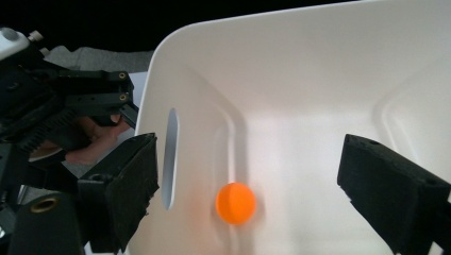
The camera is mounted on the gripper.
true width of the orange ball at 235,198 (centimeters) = 4
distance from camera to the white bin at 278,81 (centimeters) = 24
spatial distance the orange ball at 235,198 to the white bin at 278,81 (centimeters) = 13
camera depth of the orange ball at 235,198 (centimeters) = 23
